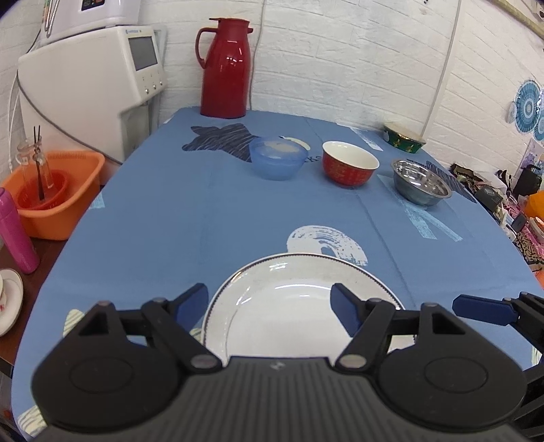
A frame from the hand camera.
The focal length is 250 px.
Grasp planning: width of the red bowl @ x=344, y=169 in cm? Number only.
8.9
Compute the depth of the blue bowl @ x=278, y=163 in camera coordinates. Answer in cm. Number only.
38.1
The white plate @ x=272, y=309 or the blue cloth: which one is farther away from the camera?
blue cloth
